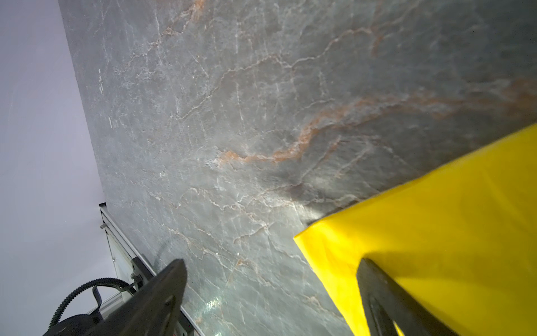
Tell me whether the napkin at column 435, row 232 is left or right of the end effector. It's right for the napkin at column 435, row 232.
